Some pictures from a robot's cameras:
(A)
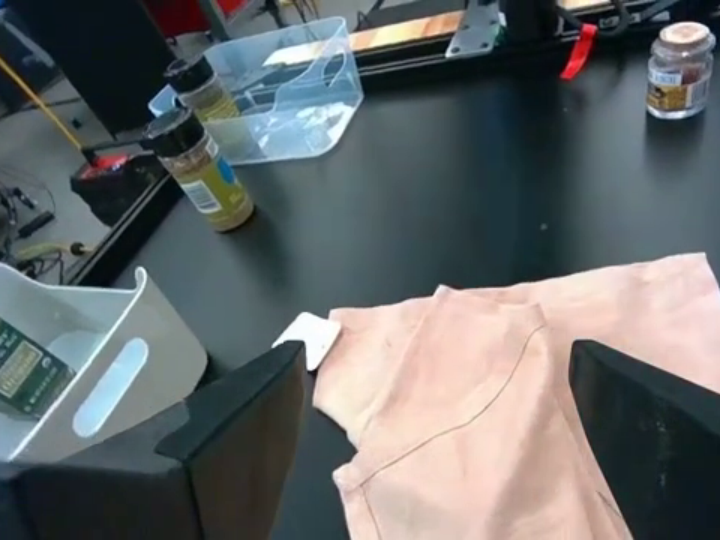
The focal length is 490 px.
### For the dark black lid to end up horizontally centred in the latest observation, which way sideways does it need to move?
right

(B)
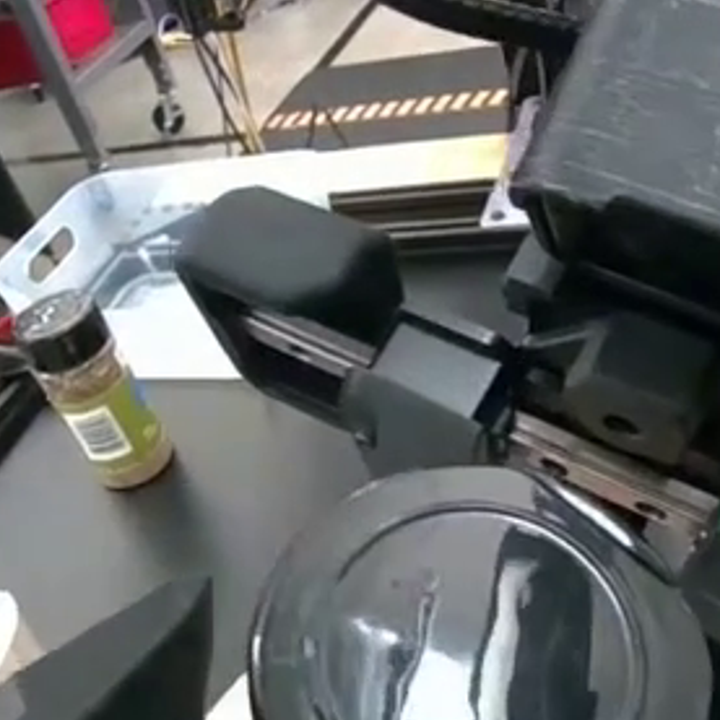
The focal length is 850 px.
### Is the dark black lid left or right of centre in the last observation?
right

